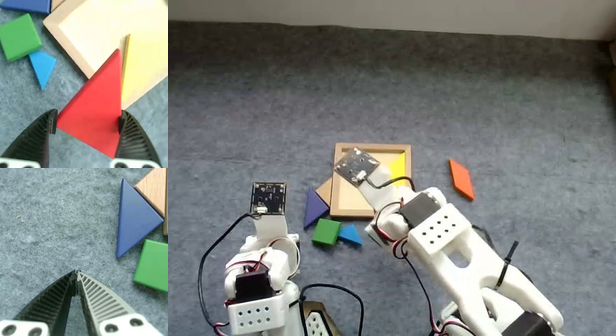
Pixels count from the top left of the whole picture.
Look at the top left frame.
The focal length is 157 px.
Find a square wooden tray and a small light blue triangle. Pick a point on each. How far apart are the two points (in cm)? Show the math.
Square wooden tray: pixel (69, 33), depth ~ 15.8 cm
Small light blue triangle: pixel (43, 67), depth ~ 15.6 cm
Difference in the image plane ~ 4.3 cm
Depth difference = 15.8 - 15.6 = 0.2 cm
Total distance = sqrt(difference in the image plane**2 + depth difference**2) = sqrt(4.3**2 + 0.2**2) = 4.3 cm
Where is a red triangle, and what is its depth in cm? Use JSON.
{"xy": [99, 98], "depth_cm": 10.7}
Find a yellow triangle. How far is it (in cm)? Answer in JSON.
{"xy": [148, 64], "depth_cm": 15.9}
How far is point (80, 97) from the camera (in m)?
0.109
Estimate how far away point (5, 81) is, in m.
0.165
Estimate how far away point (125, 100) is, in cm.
16.5
